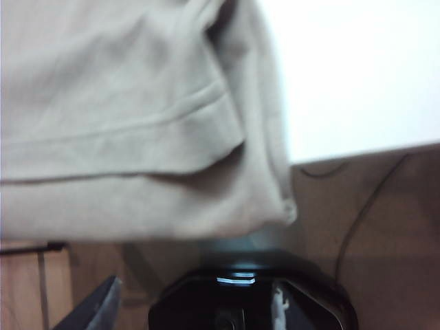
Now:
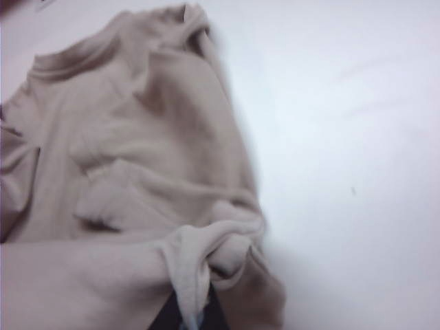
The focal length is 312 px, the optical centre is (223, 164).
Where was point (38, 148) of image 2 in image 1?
out of view
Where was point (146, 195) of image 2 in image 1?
out of view
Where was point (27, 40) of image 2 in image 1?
out of view
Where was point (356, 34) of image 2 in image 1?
out of view
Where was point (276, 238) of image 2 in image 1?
out of view
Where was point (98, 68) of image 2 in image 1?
out of view
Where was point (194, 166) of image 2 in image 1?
out of view
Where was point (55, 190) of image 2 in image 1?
out of view
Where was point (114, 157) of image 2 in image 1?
out of view
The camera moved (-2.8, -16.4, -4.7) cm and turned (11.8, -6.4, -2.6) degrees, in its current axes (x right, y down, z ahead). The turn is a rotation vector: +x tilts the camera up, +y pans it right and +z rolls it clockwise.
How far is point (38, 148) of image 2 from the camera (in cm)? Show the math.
Same point in image 1: out of view, so can't triangulate
Depth by eye: about 39.6 cm
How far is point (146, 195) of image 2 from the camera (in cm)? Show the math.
Same point in image 1: out of view, so can't triangulate
Depth by eye: about 28.9 cm
